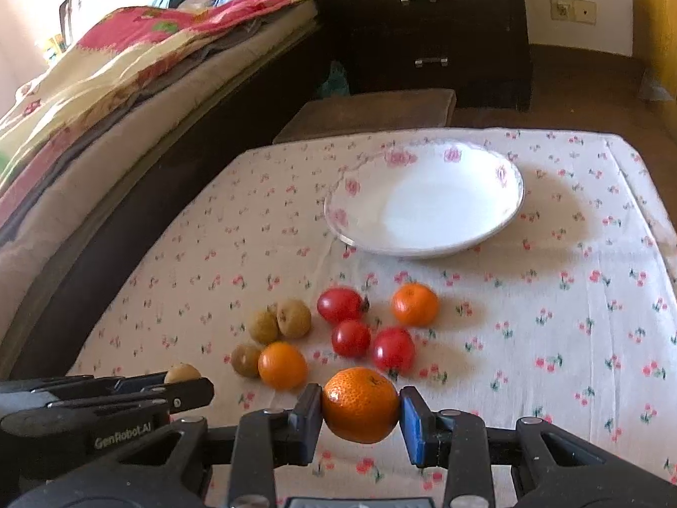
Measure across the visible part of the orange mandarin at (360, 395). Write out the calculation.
Actual span ~ 2.9 cm
Edge pixels: (360, 366), (360, 443)
Apparent span = 443 - 366 = 77 px
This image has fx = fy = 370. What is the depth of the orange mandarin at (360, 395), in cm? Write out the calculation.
Distance from the camera = focal length * actual span / apparent span = 370 * 2.9 / 77 = 13.9 cm
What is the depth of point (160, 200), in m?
0.47
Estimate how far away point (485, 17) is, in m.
0.72
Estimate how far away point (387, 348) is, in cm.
24.3
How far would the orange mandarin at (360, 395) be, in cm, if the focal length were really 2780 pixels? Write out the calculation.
Distance from the camera = focal length * actual span / apparent span = 2780 * 2.9 / 77 = 104.7 cm
